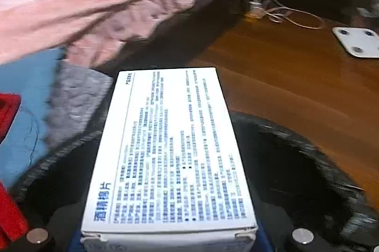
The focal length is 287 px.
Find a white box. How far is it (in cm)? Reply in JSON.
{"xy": [169, 151], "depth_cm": 10.5}
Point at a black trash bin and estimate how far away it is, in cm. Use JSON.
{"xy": [309, 161], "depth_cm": 24.2}
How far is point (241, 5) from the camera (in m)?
1.46
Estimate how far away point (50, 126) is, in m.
0.39
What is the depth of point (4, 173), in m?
0.30
